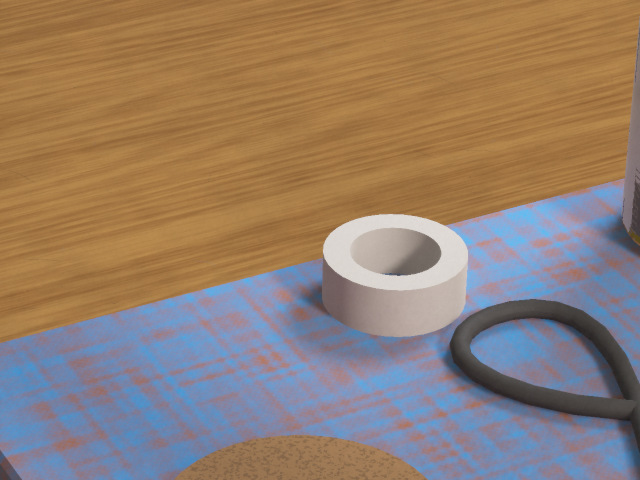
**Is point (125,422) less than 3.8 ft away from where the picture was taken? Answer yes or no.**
Yes

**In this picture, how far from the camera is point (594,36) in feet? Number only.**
8.2

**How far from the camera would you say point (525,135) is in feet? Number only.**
7.6

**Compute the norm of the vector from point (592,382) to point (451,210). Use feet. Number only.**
4.3

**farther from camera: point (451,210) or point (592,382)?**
point (451,210)

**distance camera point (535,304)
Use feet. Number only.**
3.1

